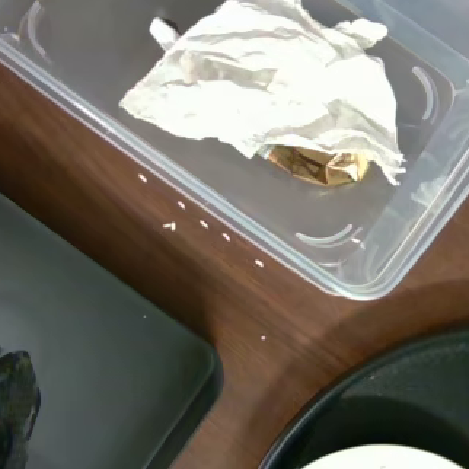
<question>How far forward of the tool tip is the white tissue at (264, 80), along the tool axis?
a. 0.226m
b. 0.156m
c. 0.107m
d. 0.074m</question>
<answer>a. 0.226m</answer>
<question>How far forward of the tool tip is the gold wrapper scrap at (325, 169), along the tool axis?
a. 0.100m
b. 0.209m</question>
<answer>b. 0.209m</answer>
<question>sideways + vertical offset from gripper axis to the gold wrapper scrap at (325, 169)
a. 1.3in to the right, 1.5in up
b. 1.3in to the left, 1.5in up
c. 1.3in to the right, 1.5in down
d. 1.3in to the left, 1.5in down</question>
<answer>c. 1.3in to the right, 1.5in down</answer>
